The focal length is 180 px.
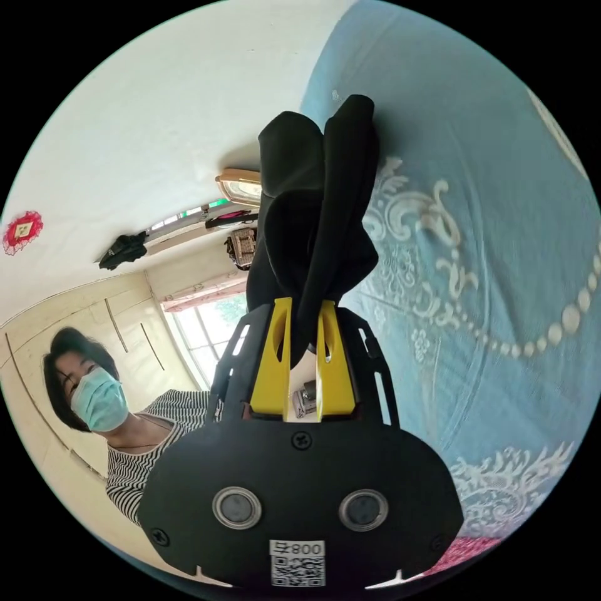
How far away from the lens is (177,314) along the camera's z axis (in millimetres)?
3409

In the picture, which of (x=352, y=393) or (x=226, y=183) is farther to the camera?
(x=226, y=183)

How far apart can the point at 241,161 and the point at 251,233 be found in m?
1.856

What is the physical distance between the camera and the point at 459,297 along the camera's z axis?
0.160 meters

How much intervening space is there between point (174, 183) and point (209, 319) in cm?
345.1

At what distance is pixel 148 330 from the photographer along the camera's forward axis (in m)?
2.702

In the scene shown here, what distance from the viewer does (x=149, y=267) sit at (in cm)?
276.7

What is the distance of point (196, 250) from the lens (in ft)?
9.664

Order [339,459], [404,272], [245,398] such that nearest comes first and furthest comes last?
[339,459] → [245,398] → [404,272]

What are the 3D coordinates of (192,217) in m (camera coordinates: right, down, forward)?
(-0.865, -0.686, 1.107)

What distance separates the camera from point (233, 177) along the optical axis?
0.651 meters

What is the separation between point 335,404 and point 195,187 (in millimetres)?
1169

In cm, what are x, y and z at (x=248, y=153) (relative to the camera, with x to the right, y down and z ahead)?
(-24.6, -68.3, 59.1)

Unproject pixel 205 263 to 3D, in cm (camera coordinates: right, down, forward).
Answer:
(-195.5, -83.1, 310.9)

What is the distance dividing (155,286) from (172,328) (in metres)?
1.034

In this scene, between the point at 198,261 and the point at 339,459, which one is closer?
the point at 339,459

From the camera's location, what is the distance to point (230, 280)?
10.754 ft

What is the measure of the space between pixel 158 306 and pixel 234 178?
148.98 inches

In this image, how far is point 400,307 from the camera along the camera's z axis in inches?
11.16

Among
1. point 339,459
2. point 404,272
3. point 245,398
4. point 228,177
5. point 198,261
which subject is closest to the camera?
point 339,459

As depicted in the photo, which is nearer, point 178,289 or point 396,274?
point 396,274

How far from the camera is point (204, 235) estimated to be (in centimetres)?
200.1

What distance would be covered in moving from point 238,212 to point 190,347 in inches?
149.36
